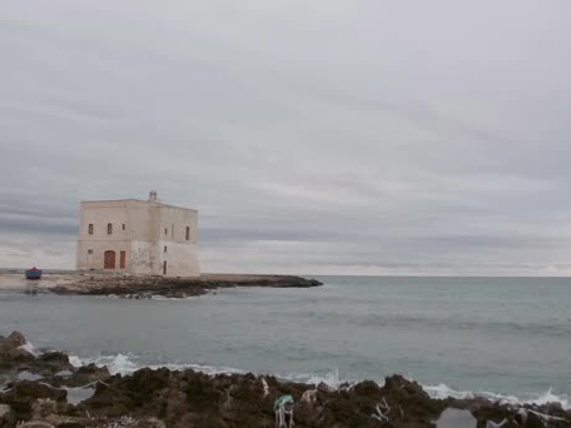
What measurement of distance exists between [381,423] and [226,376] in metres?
3.04

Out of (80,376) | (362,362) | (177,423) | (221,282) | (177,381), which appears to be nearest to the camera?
(177,423)

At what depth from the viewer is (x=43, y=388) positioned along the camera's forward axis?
28.6 feet

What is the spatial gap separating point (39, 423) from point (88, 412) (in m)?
1.11

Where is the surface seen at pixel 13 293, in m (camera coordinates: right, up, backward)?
(-16.45, -4.82, -34.63)

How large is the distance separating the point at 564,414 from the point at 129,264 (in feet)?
130

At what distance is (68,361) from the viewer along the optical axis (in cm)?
1235

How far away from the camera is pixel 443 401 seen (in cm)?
866

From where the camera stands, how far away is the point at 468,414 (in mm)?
8224

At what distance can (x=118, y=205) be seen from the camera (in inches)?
1720

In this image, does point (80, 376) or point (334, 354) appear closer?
point (80, 376)

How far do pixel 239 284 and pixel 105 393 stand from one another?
166 ft

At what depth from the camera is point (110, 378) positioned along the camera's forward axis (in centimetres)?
959

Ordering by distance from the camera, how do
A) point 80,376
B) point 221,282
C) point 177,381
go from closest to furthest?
1. point 177,381
2. point 80,376
3. point 221,282

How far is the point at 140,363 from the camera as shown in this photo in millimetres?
13066

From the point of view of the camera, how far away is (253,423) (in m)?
7.29

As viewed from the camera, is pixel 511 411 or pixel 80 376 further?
pixel 80 376

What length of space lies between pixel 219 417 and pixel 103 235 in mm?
39126

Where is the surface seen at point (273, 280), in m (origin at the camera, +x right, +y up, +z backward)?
(-1.39, -7.93, -66.42)

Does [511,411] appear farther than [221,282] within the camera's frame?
No

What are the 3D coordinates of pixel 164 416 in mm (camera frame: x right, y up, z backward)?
(-1630, -2736, -7658)

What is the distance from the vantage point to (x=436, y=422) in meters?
7.85

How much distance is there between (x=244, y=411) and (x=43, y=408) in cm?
258
